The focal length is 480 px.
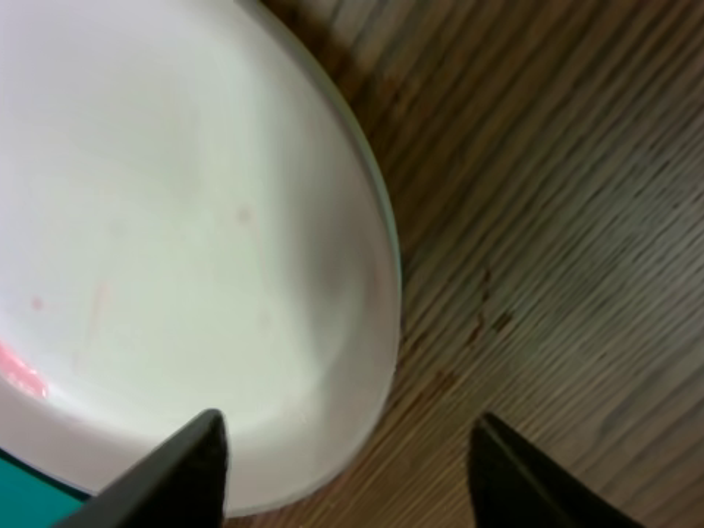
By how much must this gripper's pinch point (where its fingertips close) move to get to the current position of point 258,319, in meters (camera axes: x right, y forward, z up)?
(-0.029, 0.061, 0.017)

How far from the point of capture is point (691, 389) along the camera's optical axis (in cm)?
15.8

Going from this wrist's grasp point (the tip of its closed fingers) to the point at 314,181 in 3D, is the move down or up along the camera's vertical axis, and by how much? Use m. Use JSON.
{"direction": "up", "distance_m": 0.058}

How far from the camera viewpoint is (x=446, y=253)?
148mm

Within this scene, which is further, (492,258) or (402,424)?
(402,424)

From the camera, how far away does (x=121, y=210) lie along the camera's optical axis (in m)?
0.14

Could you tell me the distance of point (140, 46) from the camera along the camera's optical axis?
121 millimetres

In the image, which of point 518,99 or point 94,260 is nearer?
point 518,99

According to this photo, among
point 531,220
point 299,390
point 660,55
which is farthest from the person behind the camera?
point 299,390

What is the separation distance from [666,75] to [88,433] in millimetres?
216

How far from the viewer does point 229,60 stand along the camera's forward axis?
4.71 inches

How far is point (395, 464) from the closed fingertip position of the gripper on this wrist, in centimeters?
10.8

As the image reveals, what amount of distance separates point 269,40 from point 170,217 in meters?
0.06

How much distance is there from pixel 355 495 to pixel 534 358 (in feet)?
0.33

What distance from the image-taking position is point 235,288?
152 millimetres

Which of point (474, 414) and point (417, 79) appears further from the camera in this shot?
point (474, 414)

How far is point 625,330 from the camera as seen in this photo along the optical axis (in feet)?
0.50

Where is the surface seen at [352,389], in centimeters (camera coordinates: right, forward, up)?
(0.0, 15.8, -4.2)

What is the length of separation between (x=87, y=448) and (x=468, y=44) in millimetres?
185

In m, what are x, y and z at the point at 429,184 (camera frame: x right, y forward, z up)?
(0.022, 0.139, 0.023)

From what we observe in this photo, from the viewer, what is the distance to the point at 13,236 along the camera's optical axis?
0.496ft

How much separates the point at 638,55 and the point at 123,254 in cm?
15.6

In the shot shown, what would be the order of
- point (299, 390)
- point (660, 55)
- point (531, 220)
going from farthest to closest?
point (299, 390)
point (531, 220)
point (660, 55)

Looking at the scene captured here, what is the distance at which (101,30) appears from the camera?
0.12 meters

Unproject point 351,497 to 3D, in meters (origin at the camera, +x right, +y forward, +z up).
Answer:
(0.000, 0.204, -0.100)

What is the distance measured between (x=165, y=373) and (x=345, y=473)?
0.09 metres

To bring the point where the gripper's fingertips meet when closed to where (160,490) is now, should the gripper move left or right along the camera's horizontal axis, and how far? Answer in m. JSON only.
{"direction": "left", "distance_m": 0.025}
